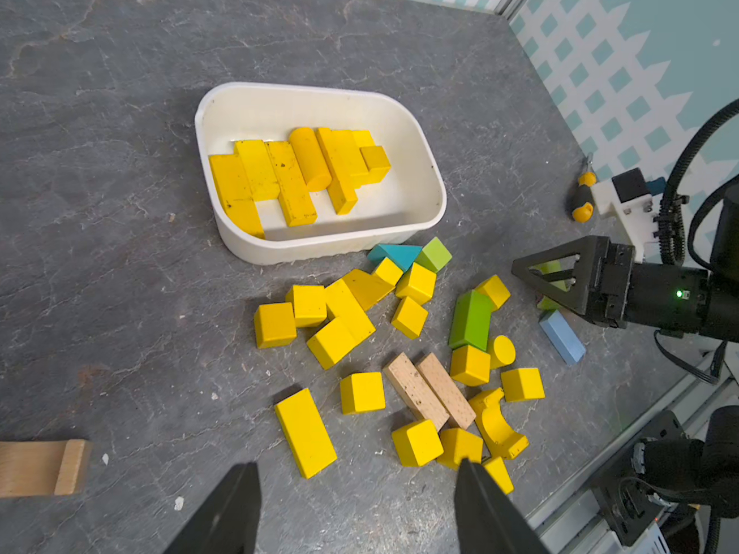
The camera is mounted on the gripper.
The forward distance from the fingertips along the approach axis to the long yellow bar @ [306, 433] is 16.0cm.
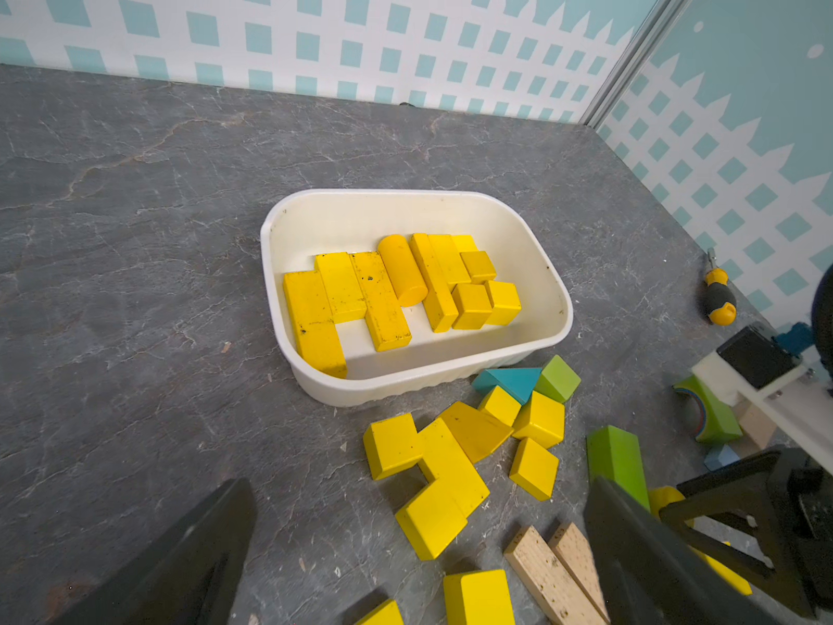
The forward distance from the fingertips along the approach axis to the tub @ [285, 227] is 20.6cm.
